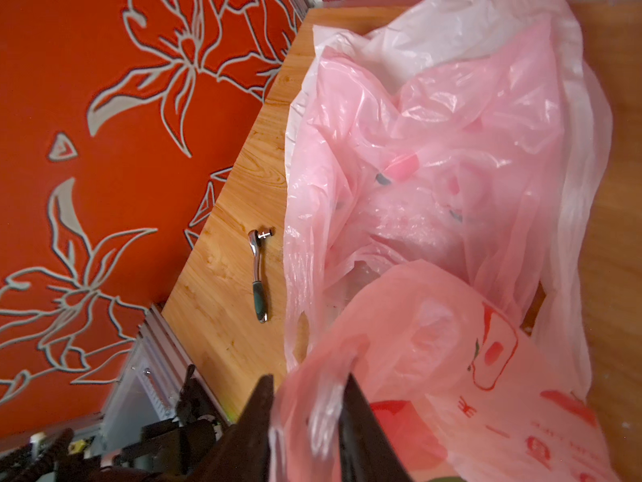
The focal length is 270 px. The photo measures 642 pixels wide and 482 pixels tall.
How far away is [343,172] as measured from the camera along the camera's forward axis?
370 mm

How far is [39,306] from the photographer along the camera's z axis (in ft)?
1.491

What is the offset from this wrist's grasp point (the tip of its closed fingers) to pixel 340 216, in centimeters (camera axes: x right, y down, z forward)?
(3.1, -8.1, 27.9)

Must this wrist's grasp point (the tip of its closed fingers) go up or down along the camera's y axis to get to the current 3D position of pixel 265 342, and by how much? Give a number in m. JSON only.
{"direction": "down", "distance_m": 0.108}

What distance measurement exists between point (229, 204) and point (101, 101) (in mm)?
259

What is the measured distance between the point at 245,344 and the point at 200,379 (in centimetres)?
12.6

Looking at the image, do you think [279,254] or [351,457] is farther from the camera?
[279,254]

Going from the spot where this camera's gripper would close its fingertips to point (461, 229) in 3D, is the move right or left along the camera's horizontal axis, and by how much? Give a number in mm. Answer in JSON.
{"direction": "right", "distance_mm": 168}

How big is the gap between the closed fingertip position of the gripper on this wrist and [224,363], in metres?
0.449

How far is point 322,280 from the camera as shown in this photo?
0.356 meters

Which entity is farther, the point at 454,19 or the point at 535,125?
the point at 454,19

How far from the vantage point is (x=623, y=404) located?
0.257 meters

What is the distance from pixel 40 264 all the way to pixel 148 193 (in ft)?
0.662

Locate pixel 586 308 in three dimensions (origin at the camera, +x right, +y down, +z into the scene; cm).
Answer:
(26.0, 6.1, 28.0)

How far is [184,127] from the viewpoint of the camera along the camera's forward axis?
0.523 metres

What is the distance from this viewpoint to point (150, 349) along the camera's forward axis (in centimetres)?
58.9

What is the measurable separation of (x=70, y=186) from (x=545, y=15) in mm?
680

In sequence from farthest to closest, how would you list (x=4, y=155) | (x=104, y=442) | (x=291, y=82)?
1. (x=104, y=442)
2. (x=291, y=82)
3. (x=4, y=155)

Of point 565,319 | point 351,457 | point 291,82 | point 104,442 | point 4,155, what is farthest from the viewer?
point 104,442

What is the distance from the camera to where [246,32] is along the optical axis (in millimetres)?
543

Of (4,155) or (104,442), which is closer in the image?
(4,155)

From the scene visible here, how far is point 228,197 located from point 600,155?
0.556 m

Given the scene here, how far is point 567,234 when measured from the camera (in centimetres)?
27.2

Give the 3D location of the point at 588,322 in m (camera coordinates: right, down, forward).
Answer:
(0.259, 0.074, 0.278)

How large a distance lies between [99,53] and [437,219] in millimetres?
543

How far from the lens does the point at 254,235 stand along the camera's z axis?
482mm

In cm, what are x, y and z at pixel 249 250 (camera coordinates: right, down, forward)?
(-13.8, 1.6, 50.9)
